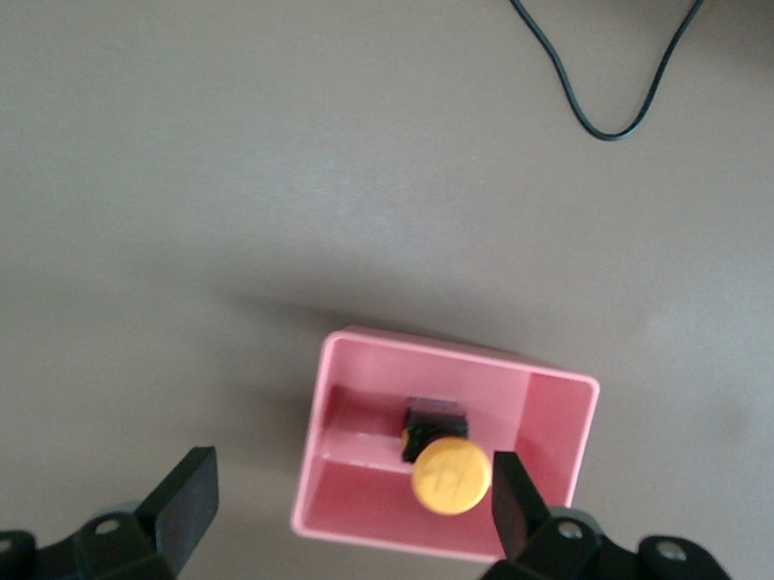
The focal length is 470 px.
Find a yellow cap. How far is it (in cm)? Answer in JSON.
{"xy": [452, 470], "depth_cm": 23.2}
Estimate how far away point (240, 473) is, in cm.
30.9
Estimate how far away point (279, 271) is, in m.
0.297
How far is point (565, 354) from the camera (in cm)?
31.7
